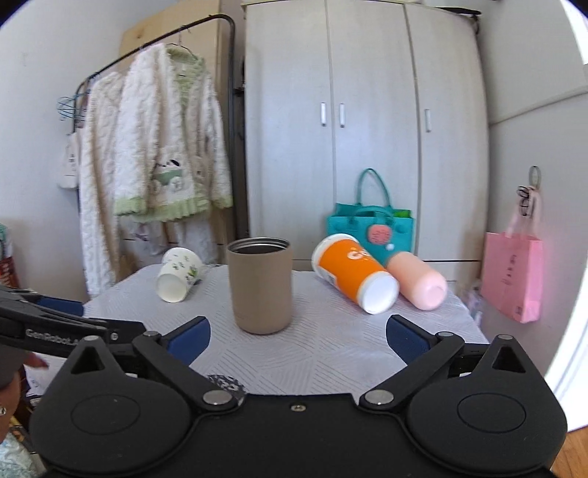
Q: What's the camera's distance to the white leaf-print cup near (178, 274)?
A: About 38.0 centimetres from the camera.
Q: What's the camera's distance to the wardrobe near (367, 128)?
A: About 95.8 centimetres from the camera.
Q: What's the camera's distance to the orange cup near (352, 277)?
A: About 36.9 centimetres from the camera.
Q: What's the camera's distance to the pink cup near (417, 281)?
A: About 35.1 centimetres from the camera.
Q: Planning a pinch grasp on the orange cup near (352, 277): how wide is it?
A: Probably around 6.8 centimetres.
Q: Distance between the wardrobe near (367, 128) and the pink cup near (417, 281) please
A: Around 81.4 centimetres.
